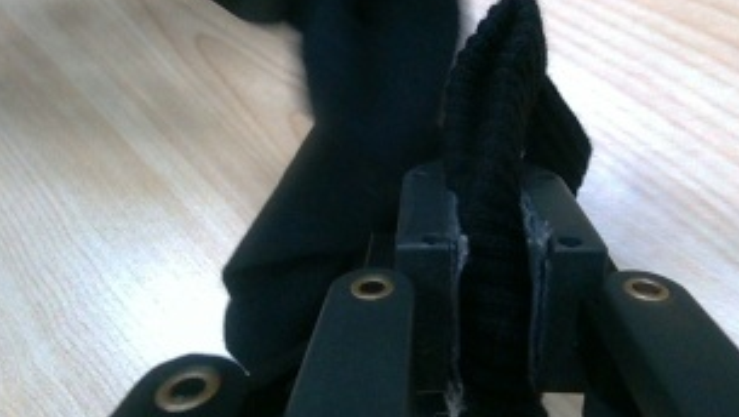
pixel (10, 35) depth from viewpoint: 0.236 m
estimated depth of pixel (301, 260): 0.125 m
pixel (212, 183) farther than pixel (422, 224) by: 0.107 m
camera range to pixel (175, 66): 0.208 m
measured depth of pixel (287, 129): 0.185 m
